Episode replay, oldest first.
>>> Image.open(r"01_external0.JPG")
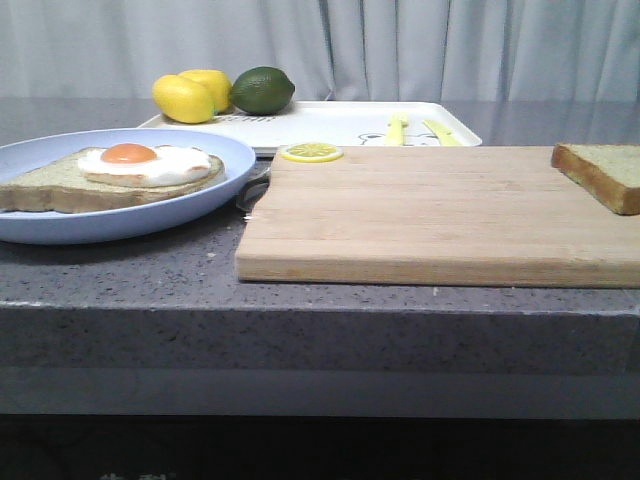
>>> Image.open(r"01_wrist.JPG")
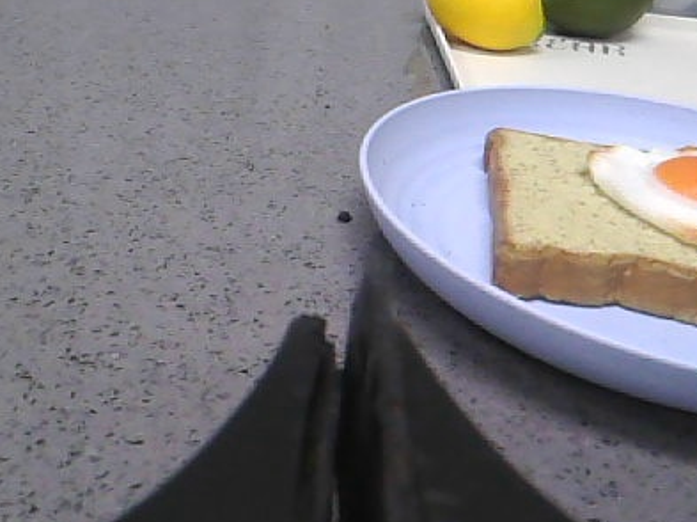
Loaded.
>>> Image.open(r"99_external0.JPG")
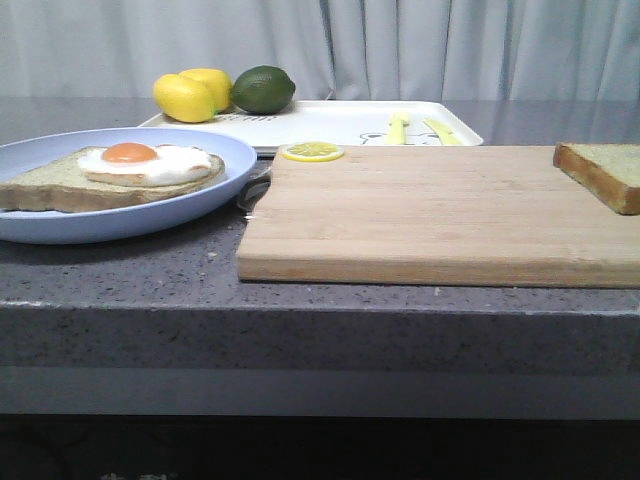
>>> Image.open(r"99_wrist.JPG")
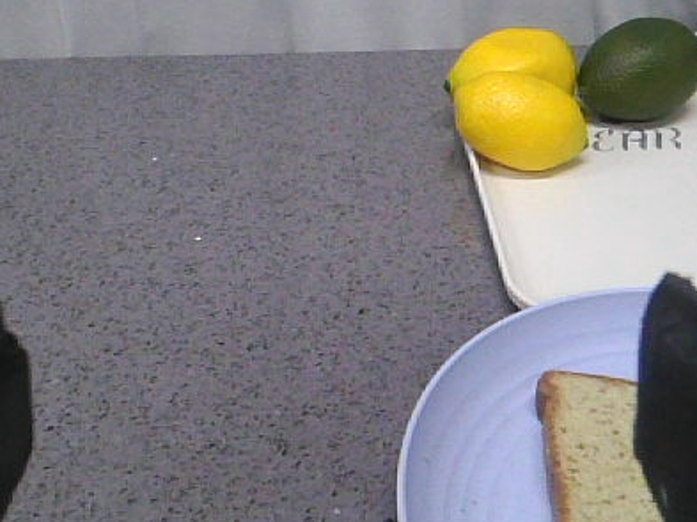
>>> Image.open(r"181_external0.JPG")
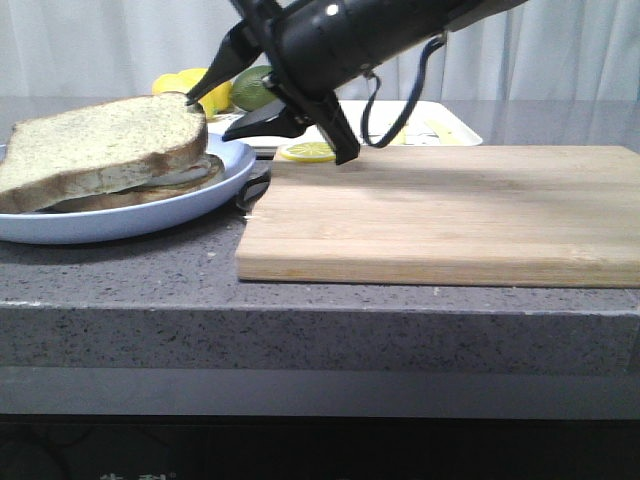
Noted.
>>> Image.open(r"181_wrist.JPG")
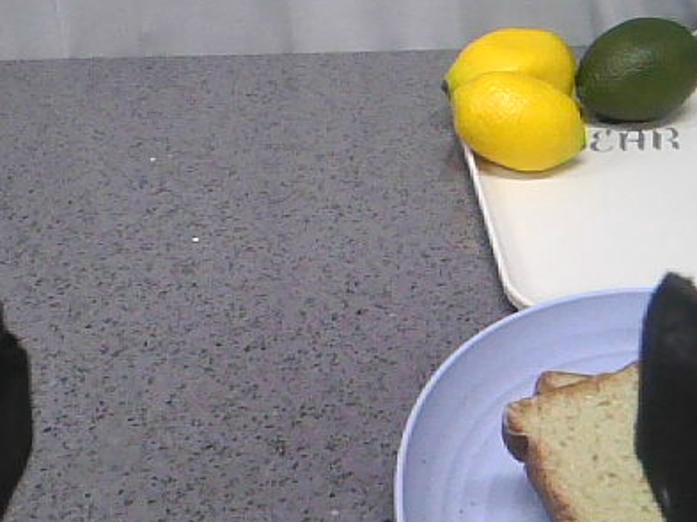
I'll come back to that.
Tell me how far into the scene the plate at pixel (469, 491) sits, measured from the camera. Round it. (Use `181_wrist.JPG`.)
About 0.32 meters
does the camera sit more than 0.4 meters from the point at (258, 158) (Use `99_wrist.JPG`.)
Yes
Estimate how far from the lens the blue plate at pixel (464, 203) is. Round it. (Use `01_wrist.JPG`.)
About 0.35 meters
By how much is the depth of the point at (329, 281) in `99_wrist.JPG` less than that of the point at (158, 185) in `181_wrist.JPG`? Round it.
0.09 meters
